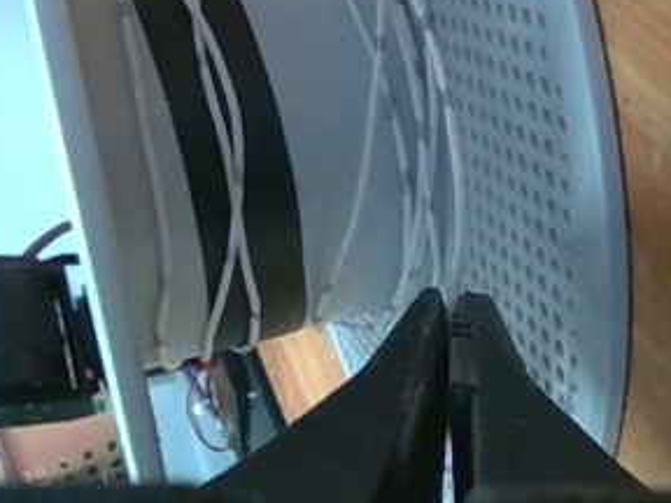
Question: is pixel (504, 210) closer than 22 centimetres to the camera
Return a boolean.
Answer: True

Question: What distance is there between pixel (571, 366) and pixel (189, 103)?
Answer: Approx. 7.8 centimetres.

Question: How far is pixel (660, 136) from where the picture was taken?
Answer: Approx. 11.8 centimetres.

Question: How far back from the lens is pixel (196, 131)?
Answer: Approx. 17.5 centimetres.

